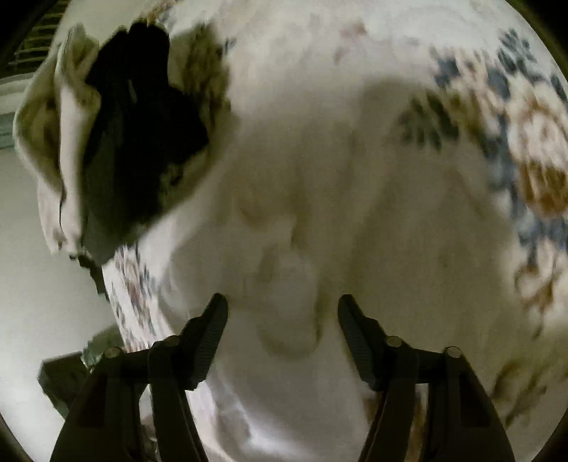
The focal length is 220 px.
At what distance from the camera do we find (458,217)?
0.09 meters

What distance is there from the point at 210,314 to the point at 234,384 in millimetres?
174

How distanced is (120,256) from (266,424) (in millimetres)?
404

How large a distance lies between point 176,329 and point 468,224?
12.80 inches

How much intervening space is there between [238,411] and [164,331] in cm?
16.5

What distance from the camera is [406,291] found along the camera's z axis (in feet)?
0.36

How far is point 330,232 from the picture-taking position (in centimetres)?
13.2

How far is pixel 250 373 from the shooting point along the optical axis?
0.19 metres

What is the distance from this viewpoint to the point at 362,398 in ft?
0.41

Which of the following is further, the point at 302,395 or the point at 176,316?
the point at 176,316

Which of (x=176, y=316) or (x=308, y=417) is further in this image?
(x=176, y=316)

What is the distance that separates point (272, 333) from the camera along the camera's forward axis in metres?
0.17

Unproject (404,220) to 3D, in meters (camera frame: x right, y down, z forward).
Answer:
(0.067, -0.010, 0.106)

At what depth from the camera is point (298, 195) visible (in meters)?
0.14

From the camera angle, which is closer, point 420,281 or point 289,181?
point 420,281

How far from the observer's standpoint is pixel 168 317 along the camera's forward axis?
0.27 m

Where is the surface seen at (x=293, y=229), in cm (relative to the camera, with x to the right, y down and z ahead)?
(0.8, -0.6, 14.6)

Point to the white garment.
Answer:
(284,284)
